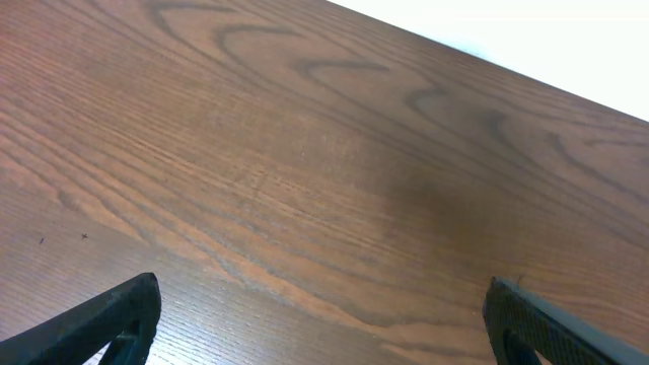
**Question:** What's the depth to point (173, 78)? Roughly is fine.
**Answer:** roughly 0.37 meters

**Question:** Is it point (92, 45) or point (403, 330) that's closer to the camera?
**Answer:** point (403, 330)

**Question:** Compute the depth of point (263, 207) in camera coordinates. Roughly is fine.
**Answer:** roughly 0.33 meters

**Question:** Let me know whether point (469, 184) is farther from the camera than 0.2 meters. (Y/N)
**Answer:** Y

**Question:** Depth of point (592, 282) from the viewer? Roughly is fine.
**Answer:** roughly 0.33 meters

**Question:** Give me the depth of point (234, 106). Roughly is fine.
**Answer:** roughly 0.37 meters

